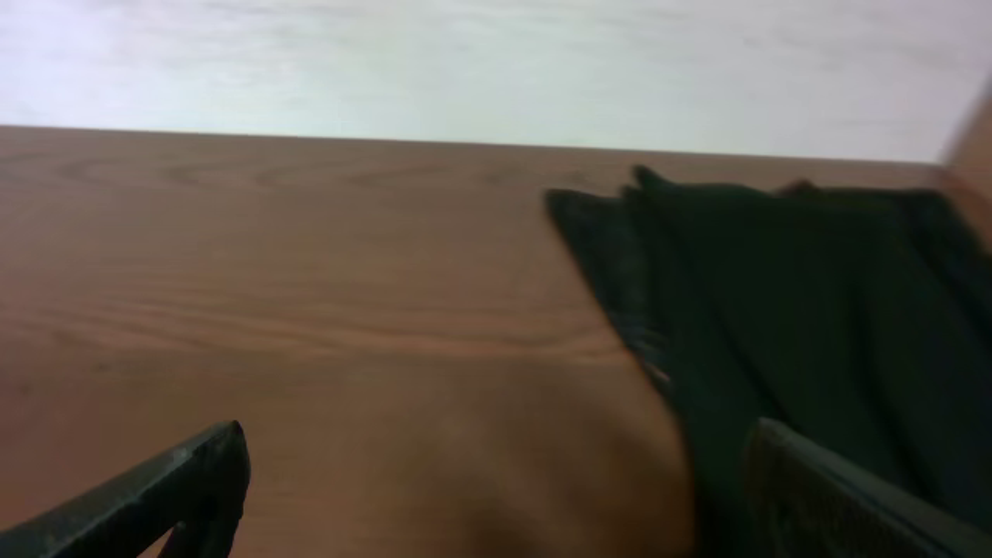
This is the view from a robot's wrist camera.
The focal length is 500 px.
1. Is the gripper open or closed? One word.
Open
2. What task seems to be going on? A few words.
Handling or folding dark cloth
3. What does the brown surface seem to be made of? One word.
Wood
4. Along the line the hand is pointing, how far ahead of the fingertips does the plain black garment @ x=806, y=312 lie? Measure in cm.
23.9 centimeters
